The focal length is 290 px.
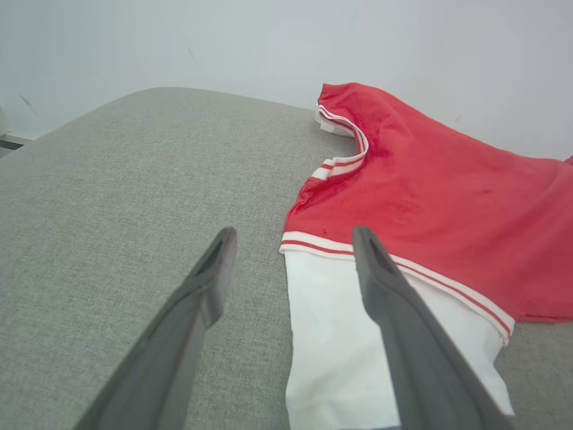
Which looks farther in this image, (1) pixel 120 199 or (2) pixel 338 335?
(1) pixel 120 199

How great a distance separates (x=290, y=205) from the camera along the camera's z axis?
0.813ft

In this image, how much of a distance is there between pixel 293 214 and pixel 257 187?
5.2cm

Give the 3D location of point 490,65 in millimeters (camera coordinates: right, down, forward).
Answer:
(399, -293, 550)

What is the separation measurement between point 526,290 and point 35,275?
33.1cm

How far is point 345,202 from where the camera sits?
0.237 meters

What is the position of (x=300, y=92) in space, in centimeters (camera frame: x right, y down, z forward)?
(3.0, -26.3, 62.8)

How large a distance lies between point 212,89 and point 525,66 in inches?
25.01

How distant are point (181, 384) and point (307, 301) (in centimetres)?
12.8

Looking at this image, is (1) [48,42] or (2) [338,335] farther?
(1) [48,42]

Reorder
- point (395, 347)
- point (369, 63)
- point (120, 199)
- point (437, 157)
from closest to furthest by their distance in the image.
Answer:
1. point (395, 347)
2. point (120, 199)
3. point (437, 157)
4. point (369, 63)

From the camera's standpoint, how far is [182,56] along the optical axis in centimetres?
61.6

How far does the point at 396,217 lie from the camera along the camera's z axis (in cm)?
23.6

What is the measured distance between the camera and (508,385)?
0.161 metres

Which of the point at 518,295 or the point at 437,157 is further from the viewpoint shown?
the point at 437,157

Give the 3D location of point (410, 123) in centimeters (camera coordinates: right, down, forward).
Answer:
(14.5, -10.6, 33.4)

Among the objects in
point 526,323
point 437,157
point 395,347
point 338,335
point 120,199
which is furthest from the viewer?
point 437,157

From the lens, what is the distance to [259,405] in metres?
0.146

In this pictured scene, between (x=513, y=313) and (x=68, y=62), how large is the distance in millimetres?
896

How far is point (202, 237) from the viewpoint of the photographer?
213 mm

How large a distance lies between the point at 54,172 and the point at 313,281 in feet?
0.817

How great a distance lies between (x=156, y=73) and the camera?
64.1 cm

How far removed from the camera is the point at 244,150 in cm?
30.8
